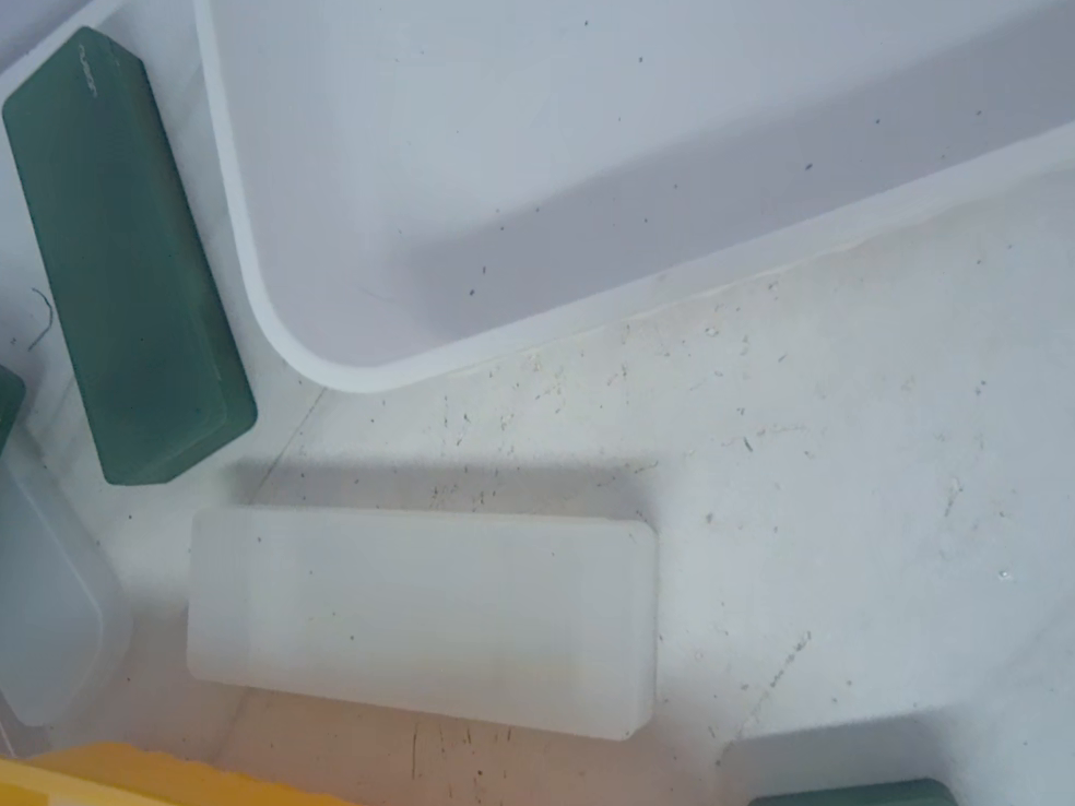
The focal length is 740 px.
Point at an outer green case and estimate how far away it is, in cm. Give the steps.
Position in the image: (138, 301)
Endpoints: (53, 56), (188, 467)
Apparent size = sqrt((188 - 53)^2 + (467 - 56)^2) = 433 px
Physical size: about 19.8 cm
Distance from the camera = focal length * physical size / apparent size = 740 * 19.8 / 433 = 33.8 cm
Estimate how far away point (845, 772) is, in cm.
24.3
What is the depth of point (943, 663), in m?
0.234
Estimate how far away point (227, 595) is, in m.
0.301
